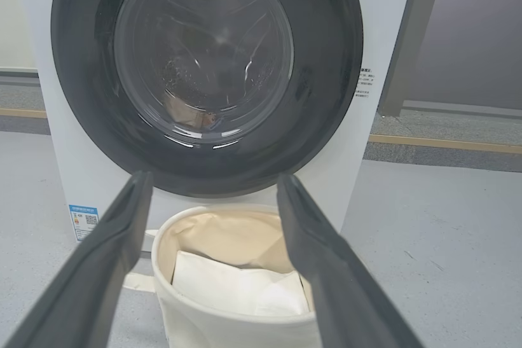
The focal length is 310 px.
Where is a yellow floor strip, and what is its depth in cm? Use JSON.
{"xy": [1, 113], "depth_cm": 135.3}
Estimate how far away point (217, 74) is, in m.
0.559
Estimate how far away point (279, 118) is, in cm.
53.4
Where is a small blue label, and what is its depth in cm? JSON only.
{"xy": [83, 213], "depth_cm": 70.2}
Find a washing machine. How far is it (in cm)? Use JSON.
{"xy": [213, 27], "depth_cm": 51.4}
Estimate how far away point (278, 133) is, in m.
0.532
